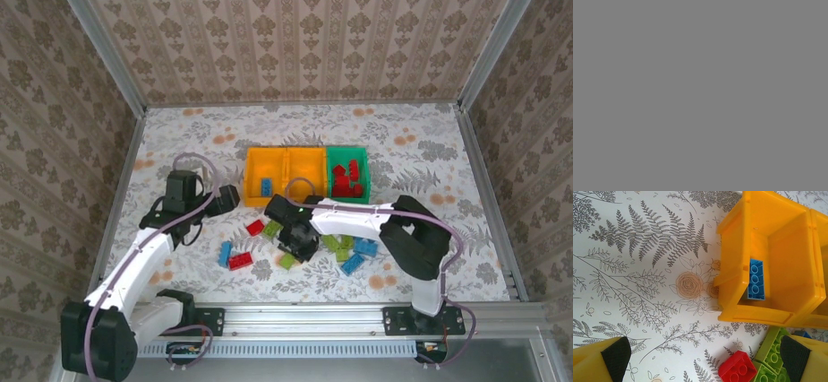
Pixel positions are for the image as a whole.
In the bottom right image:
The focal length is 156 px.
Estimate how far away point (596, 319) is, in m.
0.174
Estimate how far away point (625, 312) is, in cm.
18.6
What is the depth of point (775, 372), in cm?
21.6
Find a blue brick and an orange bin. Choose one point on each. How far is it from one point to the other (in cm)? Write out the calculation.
Blue brick: pixel (756, 280), depth: about 23.9 cm
Orange bin: pixel (732, 270), depth: about 18.4 cm
Offset in the image plane: about 4.9 cm
Depth offset = 23.9 - 18.4 = 5.5 cm
Total distance = sqrt(offset in the image plane^2 + depth offset^2) = sqrt(4.9^2 + 5.5^2) = 7.4 cm
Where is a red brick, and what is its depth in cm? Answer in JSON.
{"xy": [738, 367], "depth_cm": 20.1}
